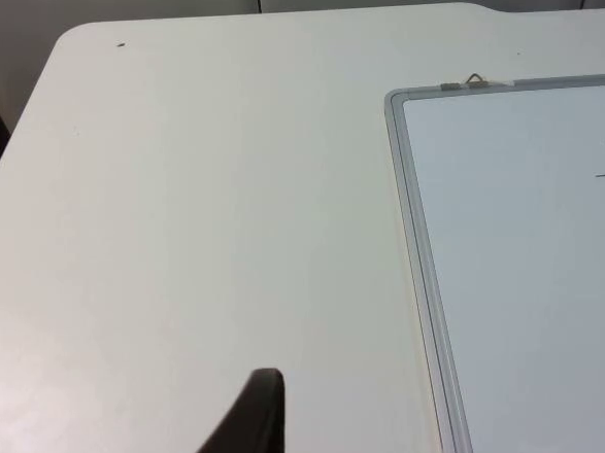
Query: How far is the surface at (26, 198) from where the picture was taken, in metres?
Result: The camera is 0.566 meters from the surface at (26, 198).
Query: Range to the surface at (389, 420), in metres?
Result: About 0.403 meters.
Query: i need the depth for the surface at (243, 46)
In metres, please.
Result: 0.713 meters, roughly.
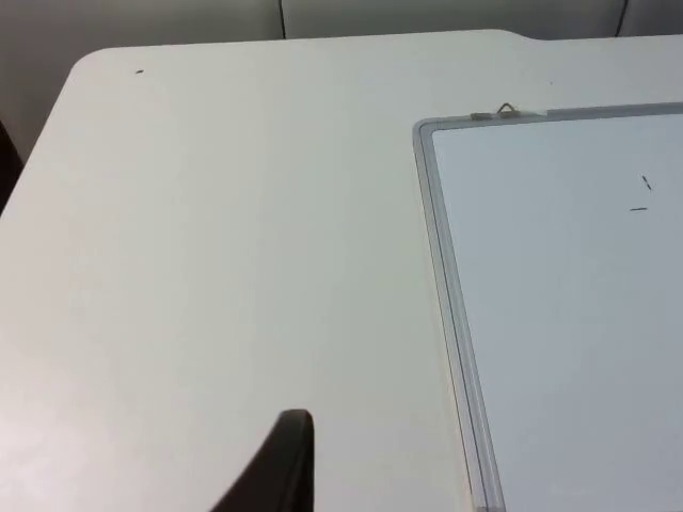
Query: How far is the surface at (271, 101) from where the picture was taken, in metres?
Result: The camera is 0.675 meters from the surface at (271, 101).
Query: Range to the surface at (361, 396), in metres?
Result: About 0.437 meters.
Query: i need the depth for the surface at (282, 325)
In metres, please.
Result: 0.480 meters, roughly.
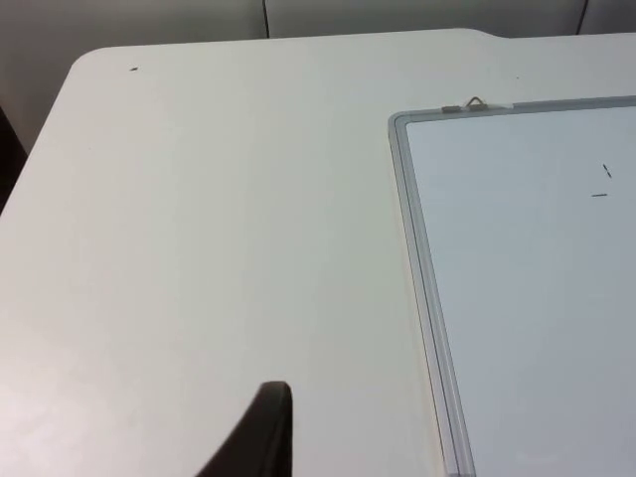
Query: How far is the surface at (567, 379) from where the picture was taken, in metres?
Result: The camera is 0.421 meters from the surface at (567, 379).
Query: Range to the surface at (96, 157), in metres?
Result: About 0.617 meters.
Query: i need the depth for the surface at (205, 190)
In metres, please.
Result: 0.576 meters, roughly.
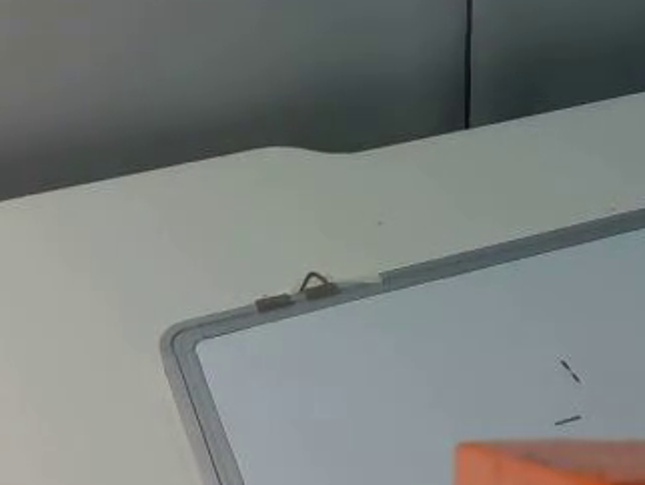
Query: How far is the surface at (63, 459) from where the picture was taken, in metres?
Result: The camera is 0.582 meters from the surface at (63, 459).
Query: Range to the surface at (413, 223), in metres?
Result: About 0.729 meters.
Query: i need the depth for the surface at (39, 197)
In metres, please.
Result: 0.779 meters, roughly.
